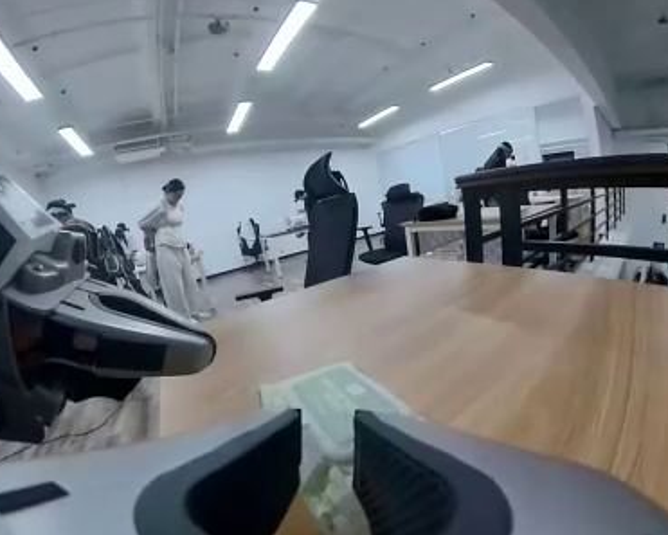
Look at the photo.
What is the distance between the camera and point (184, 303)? Around 2.93m.
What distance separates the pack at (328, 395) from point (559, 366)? 0.28m or so.
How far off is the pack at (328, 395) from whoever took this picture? Estimated at 0.20m.
